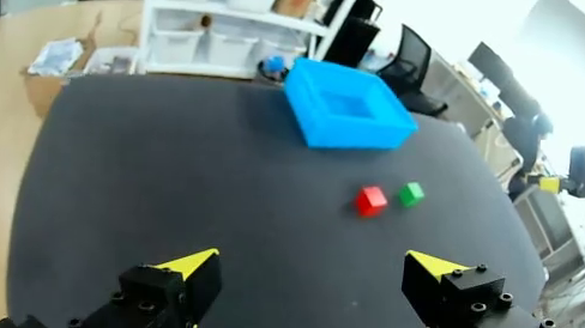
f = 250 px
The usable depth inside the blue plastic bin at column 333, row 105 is 64 mm.
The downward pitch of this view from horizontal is 45 degrees.
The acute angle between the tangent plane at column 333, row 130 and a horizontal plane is 88 degrees.
